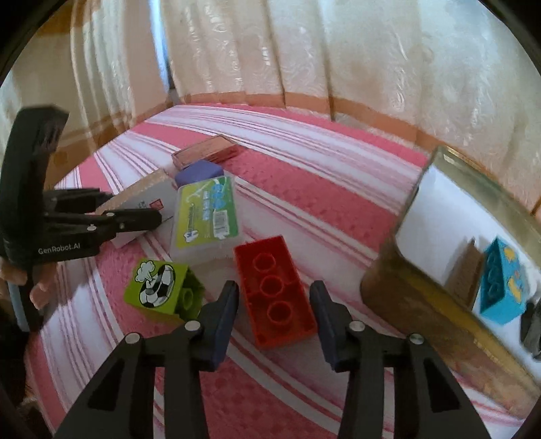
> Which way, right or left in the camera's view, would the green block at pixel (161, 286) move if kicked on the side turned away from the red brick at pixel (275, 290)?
right
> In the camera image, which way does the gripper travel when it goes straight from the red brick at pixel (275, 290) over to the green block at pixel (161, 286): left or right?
left
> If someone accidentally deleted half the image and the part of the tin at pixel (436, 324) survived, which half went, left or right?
left
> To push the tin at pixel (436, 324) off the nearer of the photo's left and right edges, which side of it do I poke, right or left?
left
